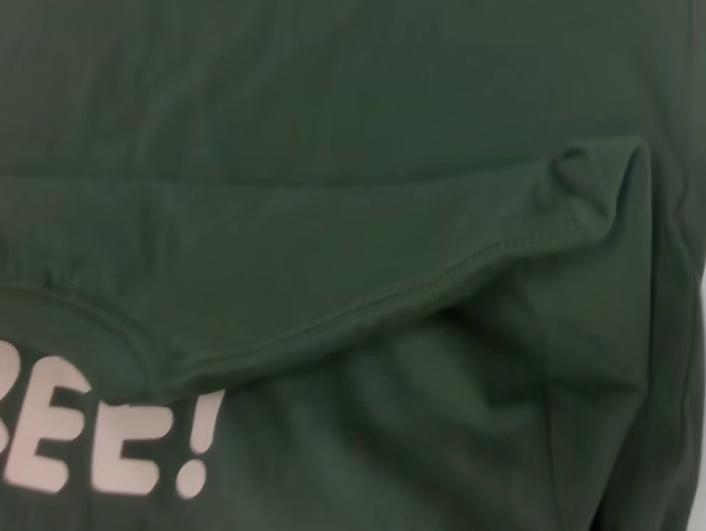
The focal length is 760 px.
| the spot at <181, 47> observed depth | 391 mm |
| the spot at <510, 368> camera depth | 271 mm |
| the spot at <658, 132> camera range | 290 mm |
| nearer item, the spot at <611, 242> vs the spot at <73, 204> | the spot at <611, 242> |
